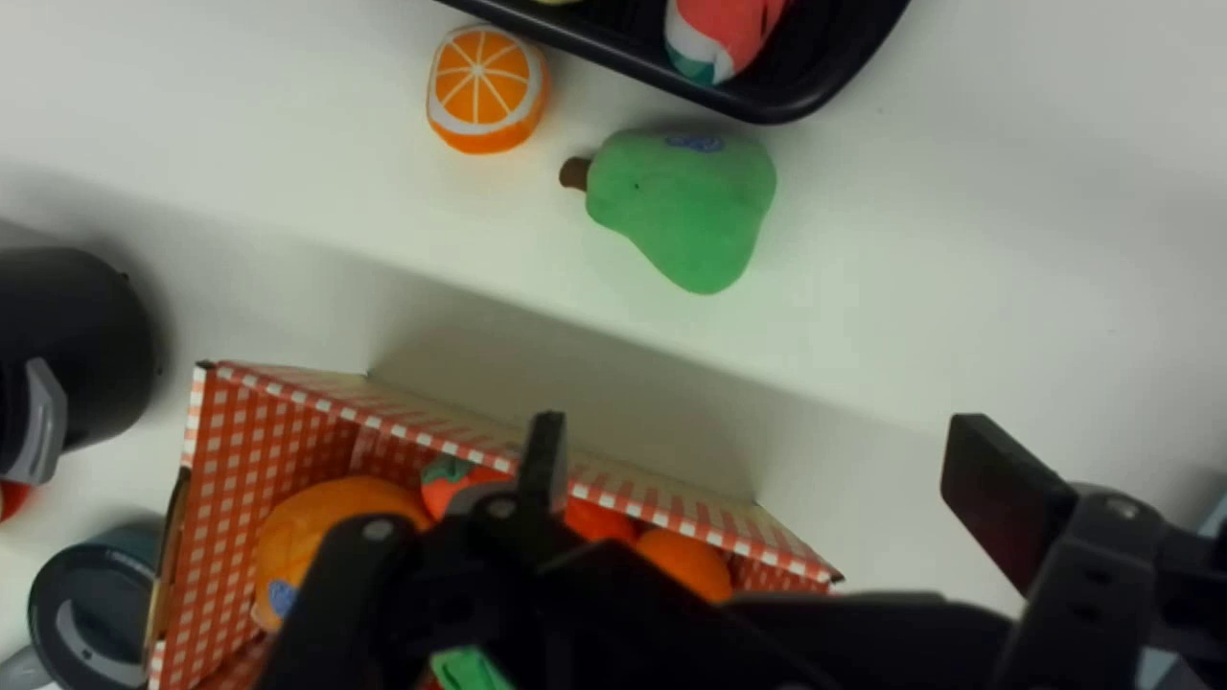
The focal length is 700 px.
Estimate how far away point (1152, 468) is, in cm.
32.6
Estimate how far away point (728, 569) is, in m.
0.337
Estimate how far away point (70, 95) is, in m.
0.377
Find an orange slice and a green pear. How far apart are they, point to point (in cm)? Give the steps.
Orange slice: pixel (485, 85), depth ≈ 30.1 cm
Green pear: pixel (689, 201), depth ≈ 27.9 cm
Gap across the image ≈ 10.1 cm
Depth gap = 30.1 - 27.9 = 2.2 cm
Distance = sqrt(gap across the image^2 + depth gap^2) = sqrt(10.1^2 + 2.2^2) = 10.3 cm
